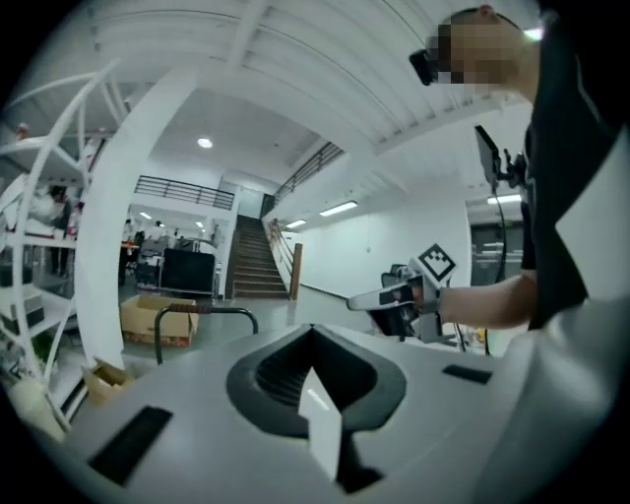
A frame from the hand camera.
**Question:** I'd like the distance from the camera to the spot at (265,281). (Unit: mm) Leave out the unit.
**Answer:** 3380

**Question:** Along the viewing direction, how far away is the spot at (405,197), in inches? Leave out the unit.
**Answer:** 102.1

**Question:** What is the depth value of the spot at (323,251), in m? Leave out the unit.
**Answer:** 4.616

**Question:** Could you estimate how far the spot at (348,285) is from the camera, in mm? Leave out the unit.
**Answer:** 3573

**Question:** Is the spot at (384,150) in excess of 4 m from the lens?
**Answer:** no

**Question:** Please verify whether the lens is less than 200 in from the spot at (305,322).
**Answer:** yes

